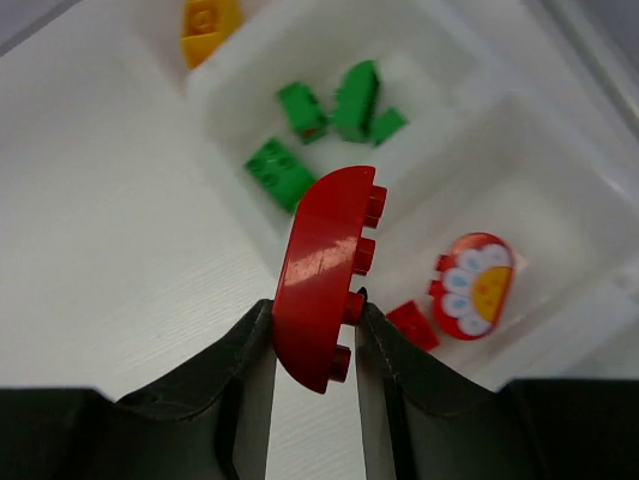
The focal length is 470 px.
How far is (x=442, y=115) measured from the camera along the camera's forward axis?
248mm

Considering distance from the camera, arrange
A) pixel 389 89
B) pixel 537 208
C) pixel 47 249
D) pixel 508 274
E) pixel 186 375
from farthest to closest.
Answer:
pixel 47 249 → pixel 389 89 → pixel 537 208 → pixel 508 274 → pixel 186 375

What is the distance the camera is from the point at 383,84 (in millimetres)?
342

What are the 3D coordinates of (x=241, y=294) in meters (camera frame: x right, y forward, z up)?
(-0.057, 0.345, -0.040)

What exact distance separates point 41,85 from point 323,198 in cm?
42.9

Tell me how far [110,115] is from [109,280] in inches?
5.69

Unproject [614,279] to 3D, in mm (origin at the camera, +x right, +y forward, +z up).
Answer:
(136, 218, -18)

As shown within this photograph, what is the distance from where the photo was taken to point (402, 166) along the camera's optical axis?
0.248m

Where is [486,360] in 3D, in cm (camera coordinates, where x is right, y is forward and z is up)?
(10.1, 28.6, -7.3)

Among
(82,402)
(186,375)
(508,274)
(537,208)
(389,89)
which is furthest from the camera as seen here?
(389,89)

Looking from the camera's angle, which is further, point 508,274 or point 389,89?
point 389,89

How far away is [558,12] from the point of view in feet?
1.079

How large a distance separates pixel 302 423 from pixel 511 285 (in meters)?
0.162

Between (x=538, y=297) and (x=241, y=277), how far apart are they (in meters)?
0.200

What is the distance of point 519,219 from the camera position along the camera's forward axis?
29.9 cm

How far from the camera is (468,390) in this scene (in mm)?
77

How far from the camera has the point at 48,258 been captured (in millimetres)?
401

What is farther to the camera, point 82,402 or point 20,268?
point 20,268

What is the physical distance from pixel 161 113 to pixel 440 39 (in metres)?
0.233

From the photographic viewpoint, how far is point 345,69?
1.119 feet

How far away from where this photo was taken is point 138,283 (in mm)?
371

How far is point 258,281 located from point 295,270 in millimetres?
221
